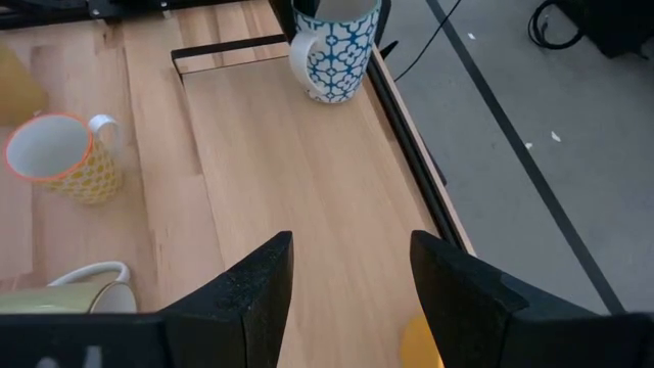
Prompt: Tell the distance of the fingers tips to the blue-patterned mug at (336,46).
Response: Approximately 9.0 inches

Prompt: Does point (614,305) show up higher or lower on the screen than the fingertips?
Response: Lower

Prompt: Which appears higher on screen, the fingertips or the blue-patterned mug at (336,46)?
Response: The blue-patterned mug at (336,46)

